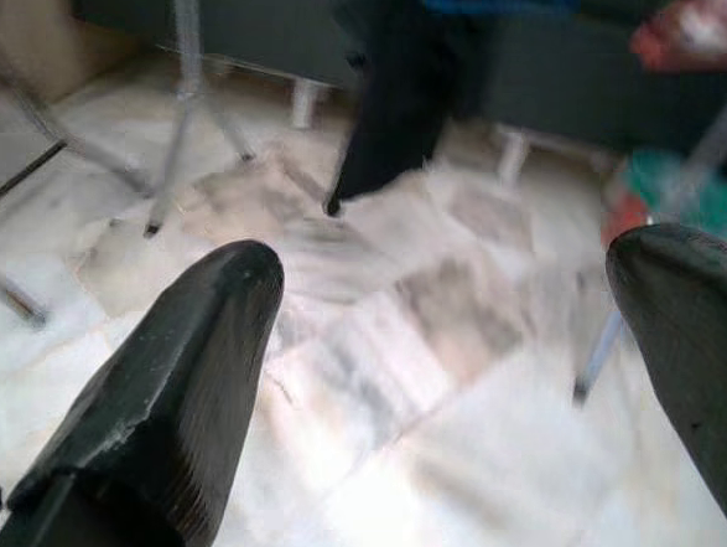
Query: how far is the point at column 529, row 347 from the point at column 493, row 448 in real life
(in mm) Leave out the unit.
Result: 240
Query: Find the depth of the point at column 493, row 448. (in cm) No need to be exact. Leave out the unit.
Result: 87
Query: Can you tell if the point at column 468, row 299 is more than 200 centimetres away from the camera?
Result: no
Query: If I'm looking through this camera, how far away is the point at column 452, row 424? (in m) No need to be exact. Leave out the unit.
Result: 0.89
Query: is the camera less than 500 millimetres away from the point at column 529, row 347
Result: no
